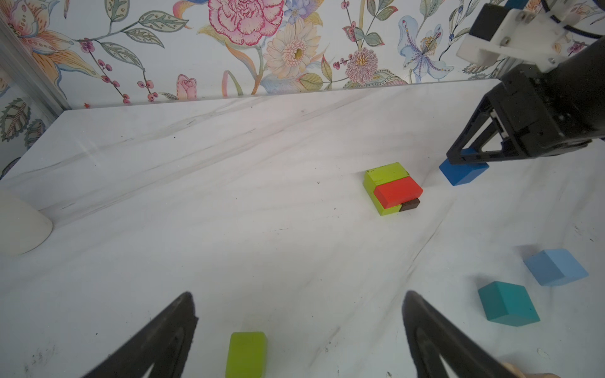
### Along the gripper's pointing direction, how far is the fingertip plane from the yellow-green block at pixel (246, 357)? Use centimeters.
3.8 centimeters from the fingertips.

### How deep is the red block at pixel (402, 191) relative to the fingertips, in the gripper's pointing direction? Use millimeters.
The red block at pixel (402, 191): 202 millimeters.

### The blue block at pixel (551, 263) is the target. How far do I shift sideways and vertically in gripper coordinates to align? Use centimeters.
You'd move 29.1 centimeters right and 9.8 centimeters down.

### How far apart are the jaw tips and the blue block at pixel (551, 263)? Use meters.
approx 0.327 meters

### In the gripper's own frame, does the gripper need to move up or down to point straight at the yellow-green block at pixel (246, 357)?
The gripper should go down.

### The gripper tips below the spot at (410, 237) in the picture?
Yes.

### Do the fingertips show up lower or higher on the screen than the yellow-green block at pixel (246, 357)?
The fingertips are higher in the image.

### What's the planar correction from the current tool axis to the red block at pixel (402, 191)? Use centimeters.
Move the gripper 14.9 centimeters right and 5.6 centimeters down.

